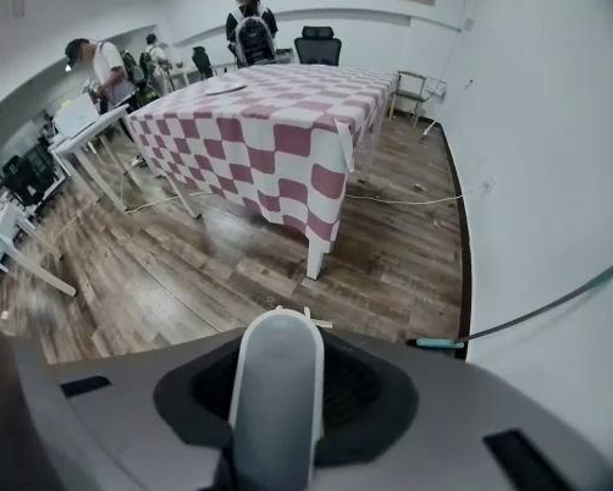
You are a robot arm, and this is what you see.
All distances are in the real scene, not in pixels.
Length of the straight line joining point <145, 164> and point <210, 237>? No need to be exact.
roughly 169 centimeters
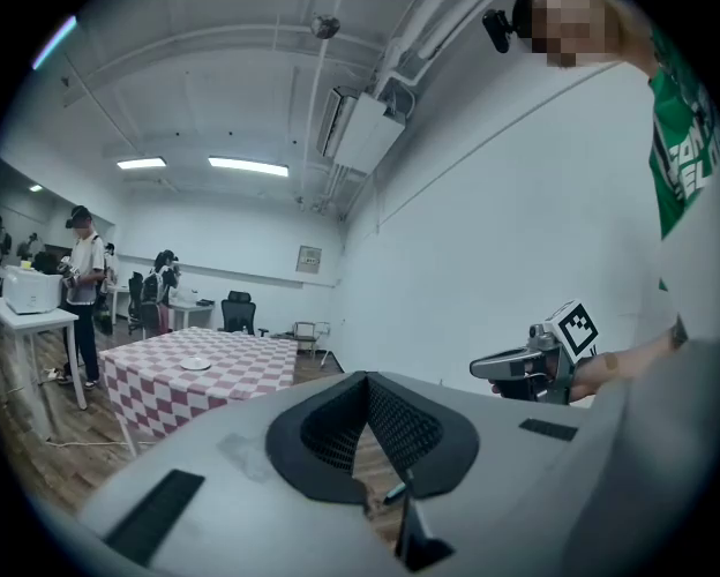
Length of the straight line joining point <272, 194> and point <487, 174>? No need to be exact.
roughly 356 centimeters
